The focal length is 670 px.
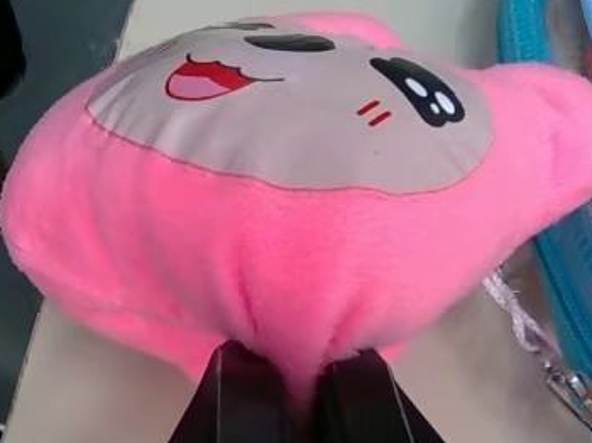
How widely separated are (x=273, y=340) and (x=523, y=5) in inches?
5.28

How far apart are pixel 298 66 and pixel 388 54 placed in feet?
0.05

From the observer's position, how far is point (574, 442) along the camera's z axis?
13.1cm

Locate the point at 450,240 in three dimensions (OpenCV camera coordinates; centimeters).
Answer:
(1.9, 0.3, 8.5)

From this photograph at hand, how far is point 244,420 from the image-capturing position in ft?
0.22

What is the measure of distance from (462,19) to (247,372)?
17.0cm

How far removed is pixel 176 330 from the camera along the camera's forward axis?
97 mm

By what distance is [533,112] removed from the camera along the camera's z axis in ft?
0.35

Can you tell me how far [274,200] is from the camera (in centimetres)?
7.8

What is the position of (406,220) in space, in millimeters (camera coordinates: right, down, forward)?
(13, 0, 81)

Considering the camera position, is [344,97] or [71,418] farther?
[71,418]

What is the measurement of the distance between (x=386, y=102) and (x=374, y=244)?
24mm

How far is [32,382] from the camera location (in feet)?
0.45

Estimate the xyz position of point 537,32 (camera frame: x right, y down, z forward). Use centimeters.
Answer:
(5.8, -4.6, 17.4)

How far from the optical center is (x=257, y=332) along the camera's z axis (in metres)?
0.08

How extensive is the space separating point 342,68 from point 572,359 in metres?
0.08

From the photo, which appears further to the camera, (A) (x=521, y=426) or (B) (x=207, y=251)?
(A) (x=521, y=426)

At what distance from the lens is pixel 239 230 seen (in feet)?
0.26

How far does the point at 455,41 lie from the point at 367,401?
0.16 metres

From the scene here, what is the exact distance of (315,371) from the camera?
0.08 m
